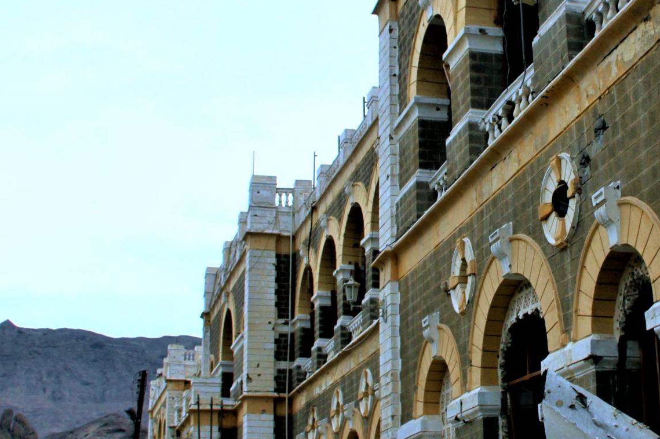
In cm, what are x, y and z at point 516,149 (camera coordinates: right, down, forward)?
(207, -78, 1257)

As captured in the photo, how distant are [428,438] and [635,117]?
7208mm

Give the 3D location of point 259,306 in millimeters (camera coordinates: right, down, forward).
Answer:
(-1706, 2163, 28948)

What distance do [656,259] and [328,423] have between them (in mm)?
14612

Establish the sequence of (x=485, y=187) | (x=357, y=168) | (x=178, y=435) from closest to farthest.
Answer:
(x=485, y=187) → (x=357, y=168) → (x=178, y=435)

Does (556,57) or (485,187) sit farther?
(485,187)

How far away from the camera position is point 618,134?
10035 mm

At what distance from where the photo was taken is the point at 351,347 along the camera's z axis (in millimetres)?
20813

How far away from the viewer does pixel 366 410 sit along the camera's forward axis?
19.6 m

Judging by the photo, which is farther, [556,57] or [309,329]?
[309,329]

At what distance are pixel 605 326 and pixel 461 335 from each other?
3881 millimetres

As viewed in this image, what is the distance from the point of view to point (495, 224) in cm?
1316

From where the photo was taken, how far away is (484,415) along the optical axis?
1334 centimetres

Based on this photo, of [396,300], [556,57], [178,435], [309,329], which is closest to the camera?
[556,57]

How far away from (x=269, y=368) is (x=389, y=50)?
1254 centimetres

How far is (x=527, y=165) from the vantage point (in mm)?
12251

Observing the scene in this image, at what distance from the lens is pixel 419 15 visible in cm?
1659

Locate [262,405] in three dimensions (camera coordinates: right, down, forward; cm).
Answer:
(-159, 449, 2825)

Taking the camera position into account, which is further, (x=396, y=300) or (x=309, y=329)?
(x=309, y=329)

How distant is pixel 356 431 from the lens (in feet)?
68.3

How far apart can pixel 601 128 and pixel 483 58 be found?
408 cm

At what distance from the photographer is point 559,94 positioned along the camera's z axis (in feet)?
37.3

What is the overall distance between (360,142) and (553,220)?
10780 millimetres
